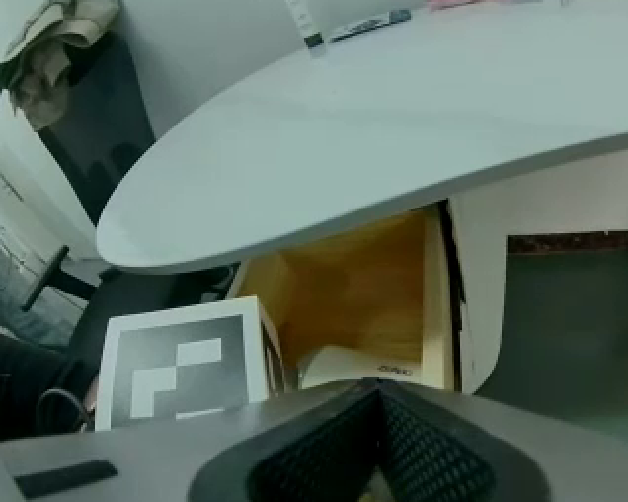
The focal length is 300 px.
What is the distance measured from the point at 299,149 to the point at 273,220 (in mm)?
62

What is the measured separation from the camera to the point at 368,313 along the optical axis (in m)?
0.34

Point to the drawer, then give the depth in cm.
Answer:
(356, 283), 36.4 cm

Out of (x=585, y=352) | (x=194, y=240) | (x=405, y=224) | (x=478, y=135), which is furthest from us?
(x=585, y=352)

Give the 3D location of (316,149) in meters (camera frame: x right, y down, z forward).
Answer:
(0.001, -0.056, 0.159)

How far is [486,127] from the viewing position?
0.11 m

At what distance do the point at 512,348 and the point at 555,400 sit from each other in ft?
0.56

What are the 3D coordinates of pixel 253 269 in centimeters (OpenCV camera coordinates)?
(-6.7, 2.1, 33.8)

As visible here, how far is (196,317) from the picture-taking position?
119mm

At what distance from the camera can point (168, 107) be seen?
2.748ft

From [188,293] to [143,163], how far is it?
399mm

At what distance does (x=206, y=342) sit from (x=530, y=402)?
76.8 cm

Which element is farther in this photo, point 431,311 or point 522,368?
point 522,368

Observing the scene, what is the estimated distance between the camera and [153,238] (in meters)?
0.18

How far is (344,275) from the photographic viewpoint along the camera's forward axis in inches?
14.69

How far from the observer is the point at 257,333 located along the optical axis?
114 mm

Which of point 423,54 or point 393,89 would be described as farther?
point 423,54

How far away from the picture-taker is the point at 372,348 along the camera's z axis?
303 mm
